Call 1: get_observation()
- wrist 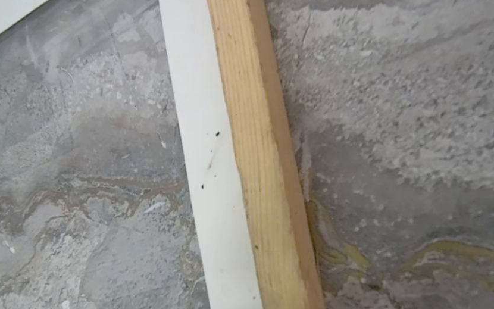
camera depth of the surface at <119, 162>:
173 millimeters.
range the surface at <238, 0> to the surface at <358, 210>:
75 millimeters.
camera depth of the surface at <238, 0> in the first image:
140 millimeters.
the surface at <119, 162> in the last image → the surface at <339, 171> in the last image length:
94 millimeters.
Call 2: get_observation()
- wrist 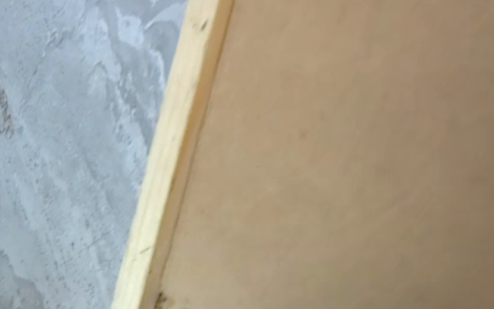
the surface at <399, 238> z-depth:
83 millimeters.
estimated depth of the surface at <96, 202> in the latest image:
177 millimeters.
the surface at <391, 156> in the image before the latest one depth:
130 millimeters.
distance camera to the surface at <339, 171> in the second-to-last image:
136 millimeters.
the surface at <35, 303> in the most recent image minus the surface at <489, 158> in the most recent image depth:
117 millimeters.
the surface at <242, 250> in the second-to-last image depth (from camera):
144 millimeters.
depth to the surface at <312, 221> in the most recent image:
95 millimeters.
